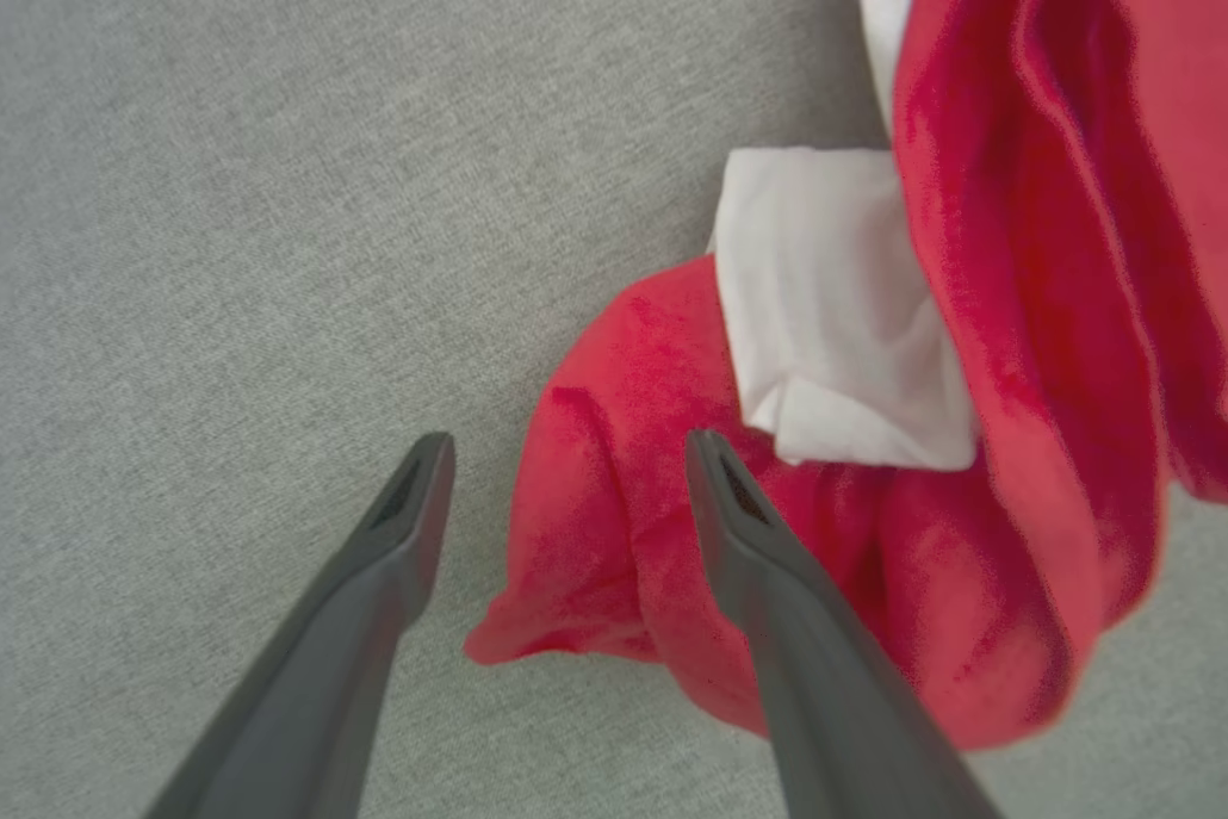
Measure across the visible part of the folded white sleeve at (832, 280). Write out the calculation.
Actual size ≈ 6.3 cm
Edges: (807, 146), (867, 464)
Apparent size = √((867 − 807)² + (464 − 146)²) = 324 px
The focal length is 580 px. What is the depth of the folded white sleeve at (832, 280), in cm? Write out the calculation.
Depth = focal length × actual size ÷ apparent size = 580 × 6.3 ÷ 324 = 11.3 cm
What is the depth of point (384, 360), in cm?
14.3
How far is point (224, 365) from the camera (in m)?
0.145
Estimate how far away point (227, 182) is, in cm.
14.4
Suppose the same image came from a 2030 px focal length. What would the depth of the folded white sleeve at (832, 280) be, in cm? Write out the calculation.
Depth = focal length × actual size ÷ apparent size = 2030 × 6.3 ÷ 324 = 39.5 cm
